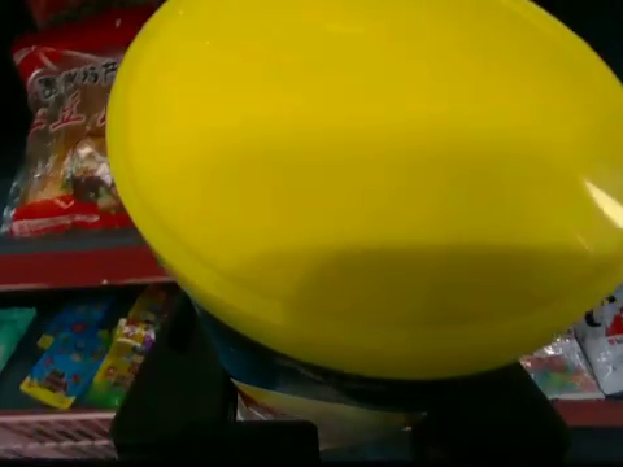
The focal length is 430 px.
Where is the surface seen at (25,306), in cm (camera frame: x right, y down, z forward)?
(-62.8, 16.1, 87.6)

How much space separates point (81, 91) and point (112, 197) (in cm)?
13.6

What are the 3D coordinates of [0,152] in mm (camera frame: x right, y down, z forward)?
(-450, -118, 577)

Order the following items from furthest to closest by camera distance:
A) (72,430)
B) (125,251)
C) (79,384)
(79,384)
(72,430)
(125,251)

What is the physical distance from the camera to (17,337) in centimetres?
82.1

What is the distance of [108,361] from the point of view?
0.759 metres

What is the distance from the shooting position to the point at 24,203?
441 mm

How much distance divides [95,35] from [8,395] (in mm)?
684

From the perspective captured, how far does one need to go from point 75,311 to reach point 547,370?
2.903 ft

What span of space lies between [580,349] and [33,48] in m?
0.897

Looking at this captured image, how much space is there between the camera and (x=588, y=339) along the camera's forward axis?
710 millimetres

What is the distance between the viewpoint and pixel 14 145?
0.583 metres

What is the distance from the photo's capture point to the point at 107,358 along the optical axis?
2.499ft

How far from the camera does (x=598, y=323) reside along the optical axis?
0.719 m

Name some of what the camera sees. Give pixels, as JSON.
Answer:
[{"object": "yellow lid", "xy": [387, 182]}]

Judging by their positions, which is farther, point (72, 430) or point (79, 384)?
point (79, 384)

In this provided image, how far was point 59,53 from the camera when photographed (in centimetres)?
46.7

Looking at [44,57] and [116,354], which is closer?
[44,57]
